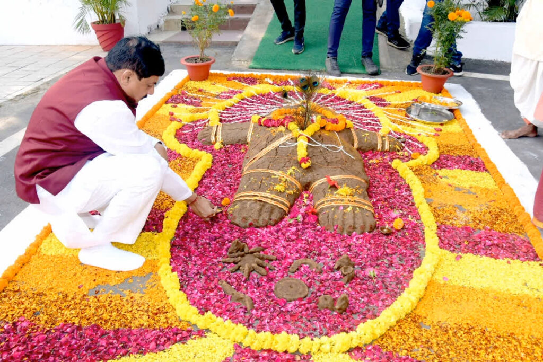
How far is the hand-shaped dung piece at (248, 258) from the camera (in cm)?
240.4
